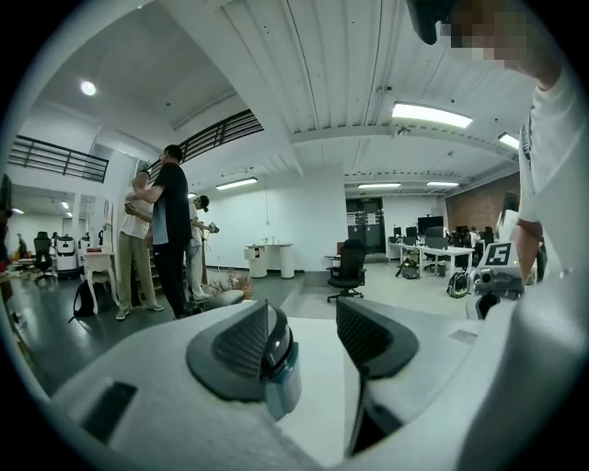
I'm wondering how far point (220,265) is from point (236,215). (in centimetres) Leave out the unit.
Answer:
159.3
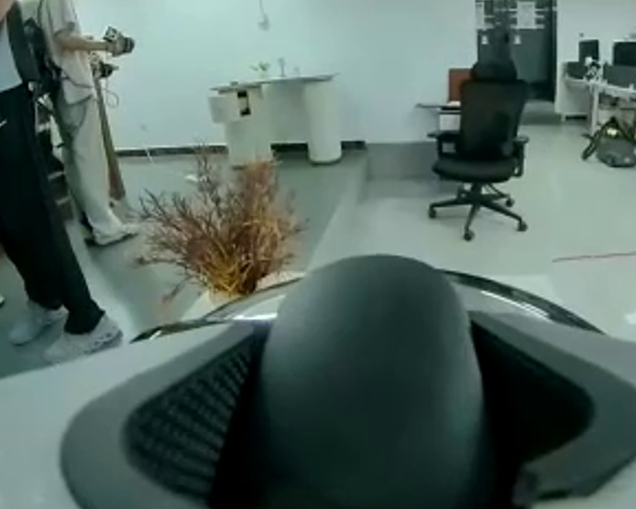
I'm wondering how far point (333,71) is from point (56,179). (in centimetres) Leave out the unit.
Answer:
248.1
